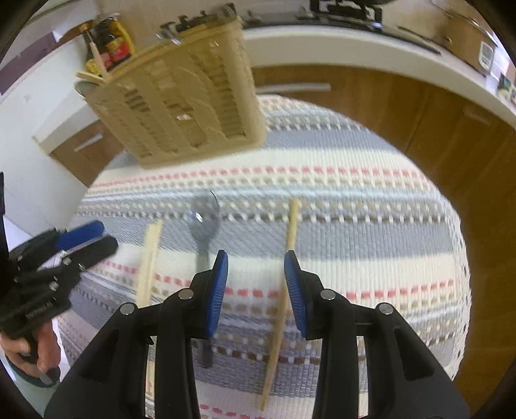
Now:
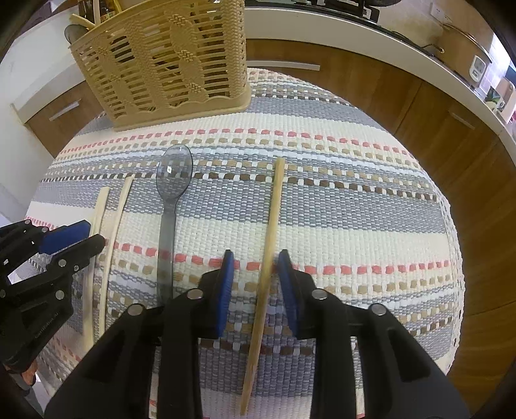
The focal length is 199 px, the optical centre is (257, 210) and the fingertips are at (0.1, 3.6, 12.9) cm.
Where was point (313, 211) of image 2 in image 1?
[324, 245]
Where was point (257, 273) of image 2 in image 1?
[276, 300]
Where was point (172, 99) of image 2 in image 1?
[192, 141]
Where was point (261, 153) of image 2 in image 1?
[277, 192]
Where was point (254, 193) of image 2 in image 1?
[273, 232]
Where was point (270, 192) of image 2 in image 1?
[287, 231]
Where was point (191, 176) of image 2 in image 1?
[218, 218]
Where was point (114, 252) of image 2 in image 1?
[156, 282]
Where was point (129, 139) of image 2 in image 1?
[158, 178]
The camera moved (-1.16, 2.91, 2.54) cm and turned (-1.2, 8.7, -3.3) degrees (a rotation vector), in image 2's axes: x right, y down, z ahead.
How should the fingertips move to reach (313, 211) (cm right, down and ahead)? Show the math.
Same point in image 1: (324, 245)
Lens distortion: too large to triangulate
Depth ≈ 14.5 cm
Right of the camera = (x − centre x) × depth ÷ focal length = (313 − 257) × 14.5 ÷ 199 = 4.1 cm
Down from the camera = (y − centre y) × depth ÷ focal length = (211 − 210) × 14.5 ÷ 199 = 0.1 cm
From the fingertips = (right, down, depth) − fingertips = (4.1, 0.1, 14.5) − (0.1, 3.6, 12.9) = (4.0, -3.5, 1.6) cm
If I closed now, would that point be between the fingertips? no
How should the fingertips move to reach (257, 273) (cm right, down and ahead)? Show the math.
Same point in image 1: (276, 300)
Lens distortion: too large to triangulate
Depth ≈ 12.7 cm
Right of the camera ≈ 0.0 cm
Down from the camera ≈ 4.2 cm
From the fingertips = (right, down, depth) − fingertips = (0.0, 4.2, 12.7) − (0.1, 3.6, 12.9) = (-0.1, 0.6, -0.2) cm
If I closed now, would that point be between the fingertips? yes
